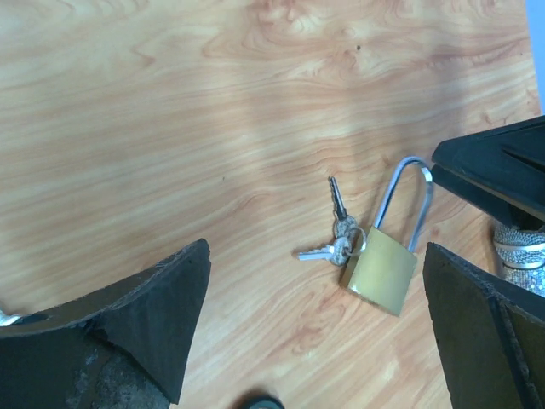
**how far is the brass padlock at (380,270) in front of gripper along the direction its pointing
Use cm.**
4.2cm

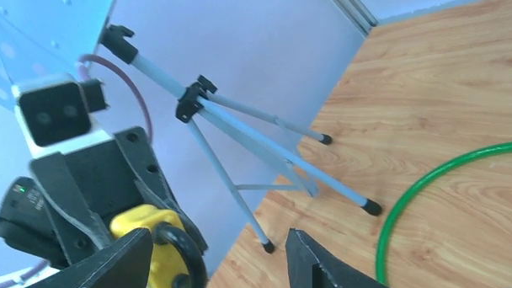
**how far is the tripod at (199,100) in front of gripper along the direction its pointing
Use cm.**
34.3cm

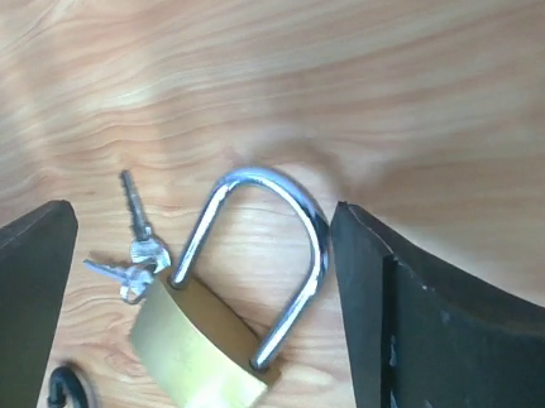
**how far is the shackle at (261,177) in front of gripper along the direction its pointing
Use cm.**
1.6cm

